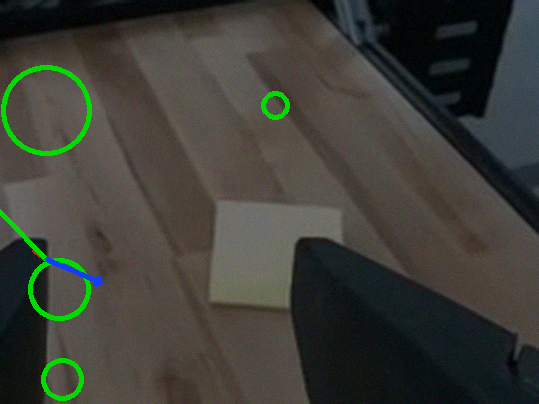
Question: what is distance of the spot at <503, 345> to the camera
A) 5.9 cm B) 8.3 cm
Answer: B

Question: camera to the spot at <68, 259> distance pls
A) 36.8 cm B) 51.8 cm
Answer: B

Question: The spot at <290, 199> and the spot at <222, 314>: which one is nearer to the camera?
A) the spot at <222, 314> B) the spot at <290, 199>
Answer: A

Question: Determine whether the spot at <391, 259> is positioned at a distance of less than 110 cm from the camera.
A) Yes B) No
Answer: A

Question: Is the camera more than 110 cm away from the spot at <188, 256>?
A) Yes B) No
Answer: B

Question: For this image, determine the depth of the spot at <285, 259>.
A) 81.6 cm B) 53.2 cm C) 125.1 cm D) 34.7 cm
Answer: B

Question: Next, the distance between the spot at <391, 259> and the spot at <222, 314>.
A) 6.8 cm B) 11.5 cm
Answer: B

